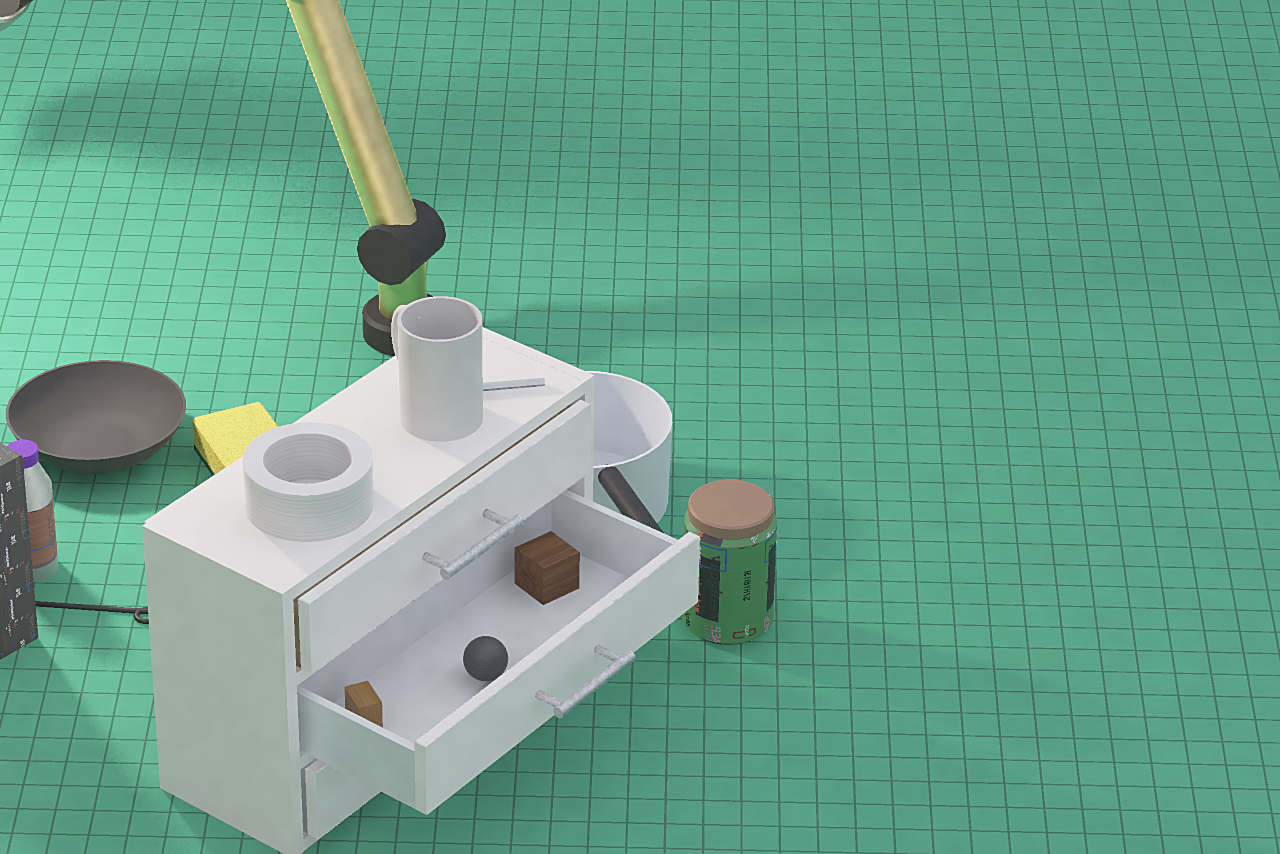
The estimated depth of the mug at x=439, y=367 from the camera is 3.5 m.
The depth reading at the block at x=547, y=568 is 3.6 m.
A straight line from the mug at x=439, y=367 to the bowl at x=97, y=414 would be 0.7 m long.
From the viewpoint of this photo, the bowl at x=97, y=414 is 4.0 m away.
